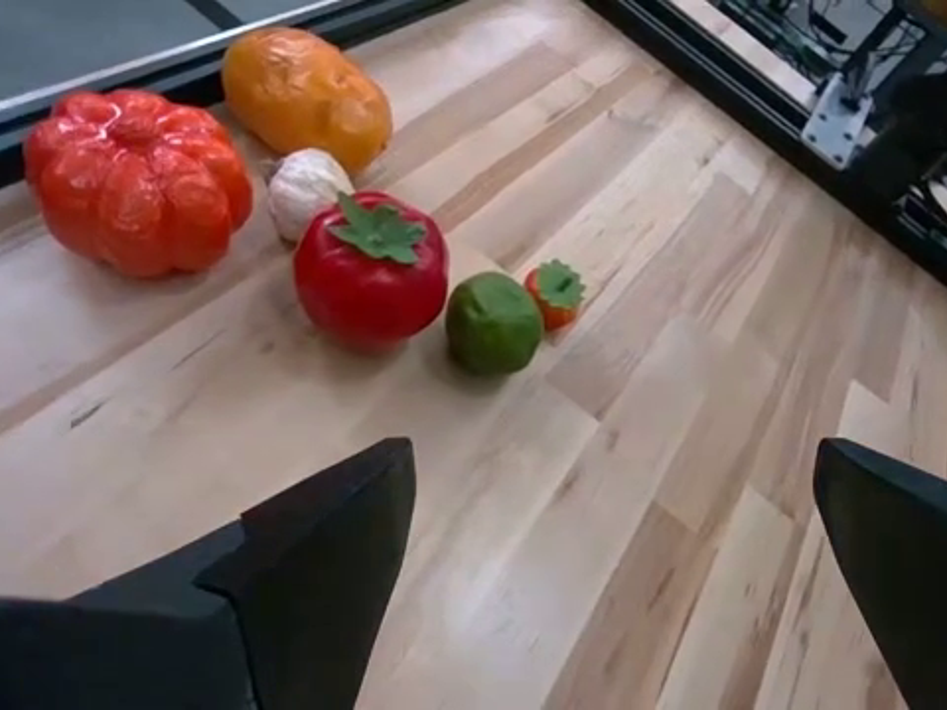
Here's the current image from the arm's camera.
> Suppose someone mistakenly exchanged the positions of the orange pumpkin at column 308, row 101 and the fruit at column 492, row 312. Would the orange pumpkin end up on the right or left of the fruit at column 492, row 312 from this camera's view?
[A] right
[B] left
A
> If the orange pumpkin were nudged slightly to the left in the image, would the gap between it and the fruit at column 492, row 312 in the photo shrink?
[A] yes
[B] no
B
